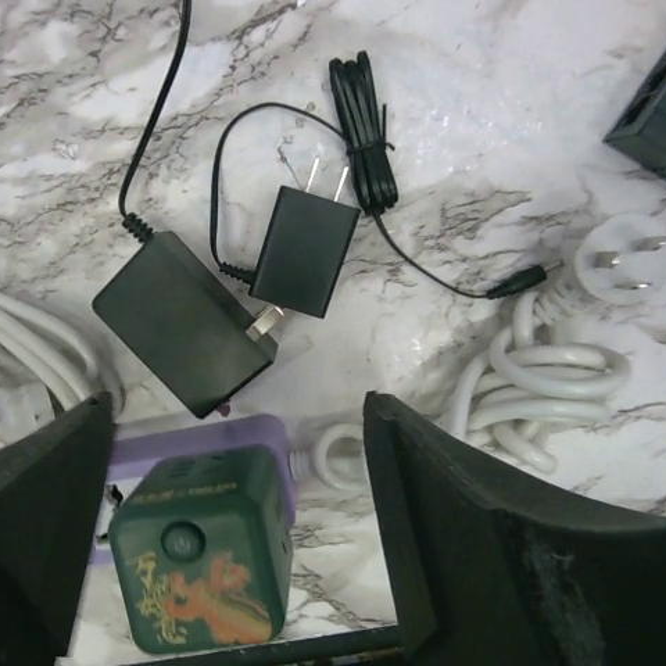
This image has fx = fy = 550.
For a grab at the centre of this view, which way would the grab be too far relative to the purple power strip, left or right? -> right
If the robot pushed the black plug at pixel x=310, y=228 sideways toward the purple power strip, would it push to the left or right, as seen by the camera? -> left
Ranking the objects by how close they appear to the image's bottom edge, closest first, does the black plug rank above the purple power strip? -> no
Rotating the picture 90 degrees counterclockwise, which would sit farther right, the purple power strip or the black plug? -> the purple power strip
